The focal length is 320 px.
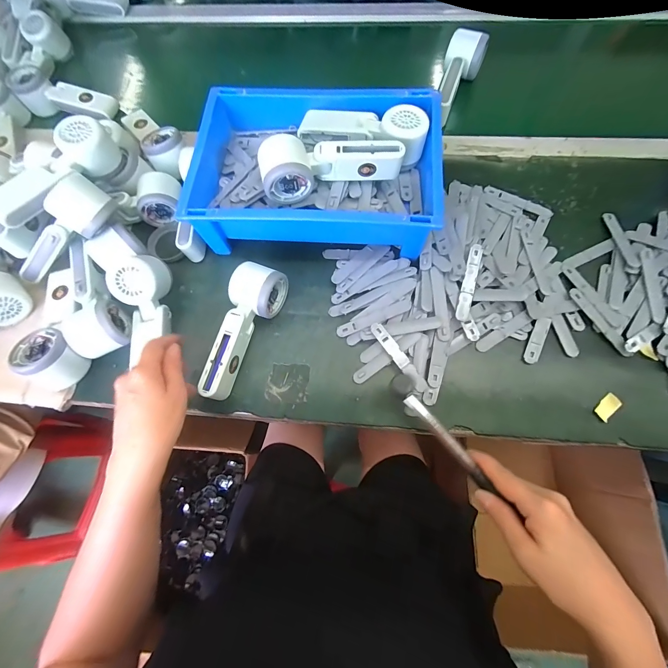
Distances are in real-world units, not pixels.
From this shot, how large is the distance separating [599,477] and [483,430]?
43.7cm

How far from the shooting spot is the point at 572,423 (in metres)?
0.353

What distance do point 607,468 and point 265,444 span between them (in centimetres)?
61.9

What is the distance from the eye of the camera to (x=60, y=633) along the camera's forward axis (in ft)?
0.908

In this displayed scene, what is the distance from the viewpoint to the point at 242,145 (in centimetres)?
46.3

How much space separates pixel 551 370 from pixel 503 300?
0.317 feet

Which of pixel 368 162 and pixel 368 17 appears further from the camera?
pixel 368 17

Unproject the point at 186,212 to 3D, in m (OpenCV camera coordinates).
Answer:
(-0.173, -0.142, 0.378)

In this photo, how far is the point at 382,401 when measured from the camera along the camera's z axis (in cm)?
37.6

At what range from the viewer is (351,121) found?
417 millimetres

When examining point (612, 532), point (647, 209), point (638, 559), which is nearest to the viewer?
point (647, 209)

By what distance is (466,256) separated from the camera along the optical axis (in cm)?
39.6

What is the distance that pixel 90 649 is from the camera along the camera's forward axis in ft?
0.886

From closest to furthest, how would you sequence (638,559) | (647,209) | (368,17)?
(647,209)
(638,559)
(368,17)

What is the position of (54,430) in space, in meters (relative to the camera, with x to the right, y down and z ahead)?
(-0.625, 0.216, 0.721)

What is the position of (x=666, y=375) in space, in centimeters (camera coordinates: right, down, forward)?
(37.3, 4.6, 36.2)

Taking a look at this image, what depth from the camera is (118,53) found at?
709 mm

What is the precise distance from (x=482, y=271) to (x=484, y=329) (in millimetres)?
73

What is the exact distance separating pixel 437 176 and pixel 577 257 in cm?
21.7

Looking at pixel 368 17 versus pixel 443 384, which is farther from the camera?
pixel 368 17

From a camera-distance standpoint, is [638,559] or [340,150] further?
[638,559]

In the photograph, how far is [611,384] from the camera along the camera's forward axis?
363 millimetres

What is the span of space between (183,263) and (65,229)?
13.7 centimetres
